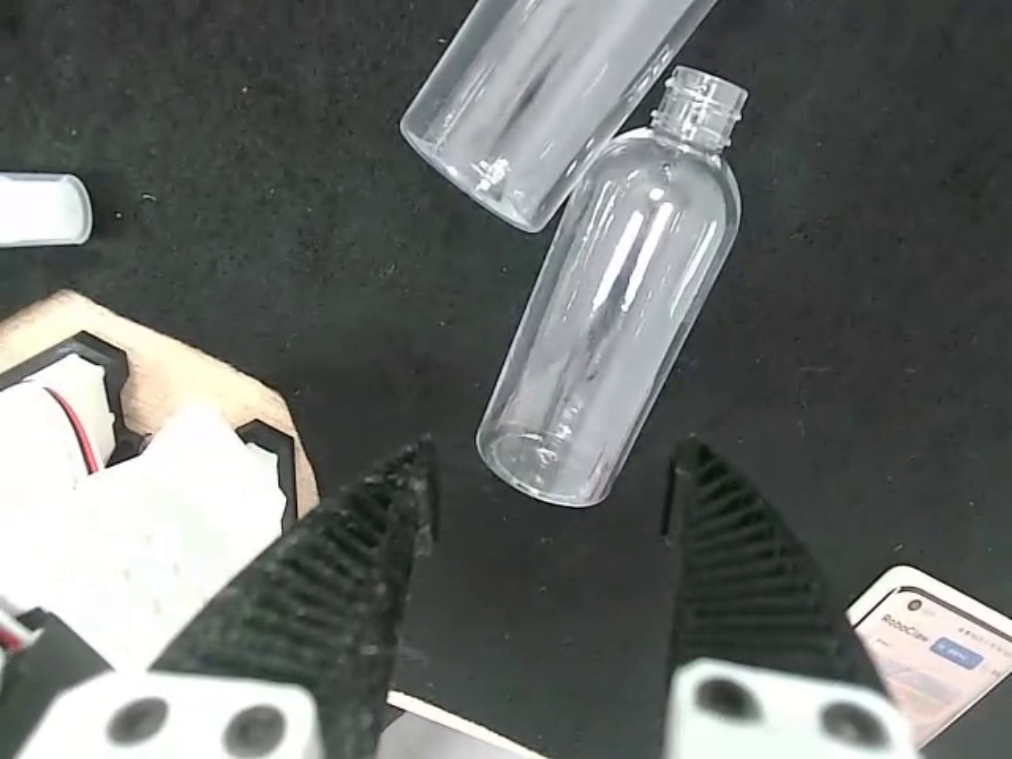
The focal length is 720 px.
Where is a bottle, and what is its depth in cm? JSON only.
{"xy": [649, 228], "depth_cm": 16.9}
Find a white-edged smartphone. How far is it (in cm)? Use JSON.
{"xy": [940, 647], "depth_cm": 26.5}
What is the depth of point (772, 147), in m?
0.194
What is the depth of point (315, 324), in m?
0.207
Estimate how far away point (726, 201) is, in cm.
16.9
